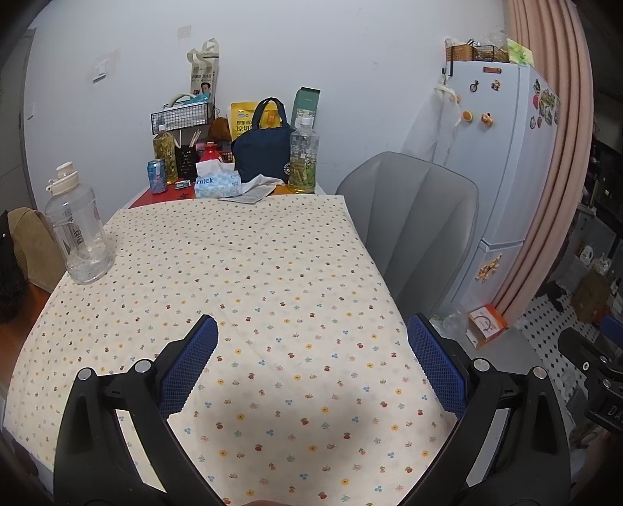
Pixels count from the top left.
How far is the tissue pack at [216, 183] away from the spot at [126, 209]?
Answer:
roughly 32.0 cm
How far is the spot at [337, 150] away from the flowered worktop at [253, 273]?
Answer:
roughly 90.3 cm
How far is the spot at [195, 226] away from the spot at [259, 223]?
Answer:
roughly 15.5 cm
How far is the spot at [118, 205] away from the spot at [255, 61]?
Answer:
roughly 99.8 cm
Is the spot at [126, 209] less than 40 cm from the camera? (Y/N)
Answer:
N
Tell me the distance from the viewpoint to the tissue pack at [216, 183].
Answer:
It's roughly 63.2 cm from the lens.
